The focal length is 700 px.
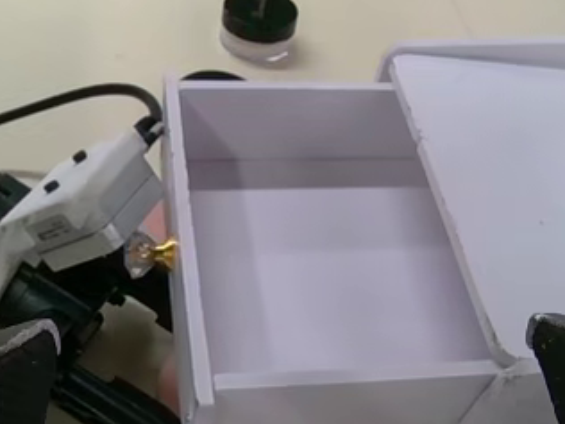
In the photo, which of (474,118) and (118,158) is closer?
(118,158)

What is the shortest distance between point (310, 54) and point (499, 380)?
36.1 centimetres

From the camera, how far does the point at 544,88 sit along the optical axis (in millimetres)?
313

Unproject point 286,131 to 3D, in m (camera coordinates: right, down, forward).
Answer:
(0.002, -0.034, 0.309)

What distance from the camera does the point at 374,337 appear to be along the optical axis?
261 millimetres

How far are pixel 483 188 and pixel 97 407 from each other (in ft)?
0.558

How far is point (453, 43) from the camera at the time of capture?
0.316m

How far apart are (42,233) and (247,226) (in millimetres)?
83

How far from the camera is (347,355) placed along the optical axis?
25.4cm

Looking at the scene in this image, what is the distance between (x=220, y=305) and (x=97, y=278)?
53mm

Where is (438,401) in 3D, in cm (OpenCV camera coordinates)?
(4.9, 5.9, 21.8)

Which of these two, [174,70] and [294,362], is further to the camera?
[174,70]

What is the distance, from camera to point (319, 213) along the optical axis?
0.990 ft

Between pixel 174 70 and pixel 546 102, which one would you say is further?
pixel 174 70

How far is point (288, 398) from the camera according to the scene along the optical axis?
0.198 m

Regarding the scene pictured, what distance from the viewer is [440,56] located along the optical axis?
0.317 m

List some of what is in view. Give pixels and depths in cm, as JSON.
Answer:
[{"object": "open drawer", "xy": [324, 274], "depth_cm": 27.9}]

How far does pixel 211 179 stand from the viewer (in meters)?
0.306
